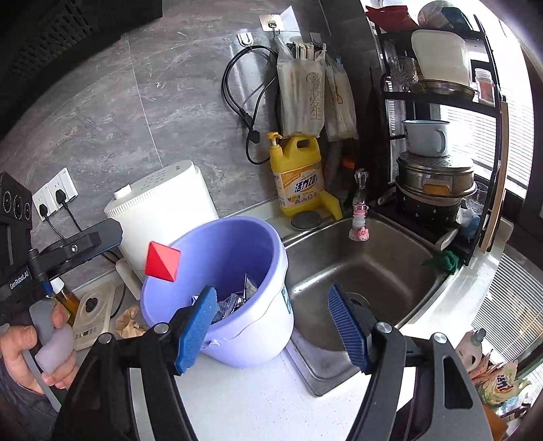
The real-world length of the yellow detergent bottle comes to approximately 20.9 centimeters.
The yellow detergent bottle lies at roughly 52.3 centimeters from the camera.
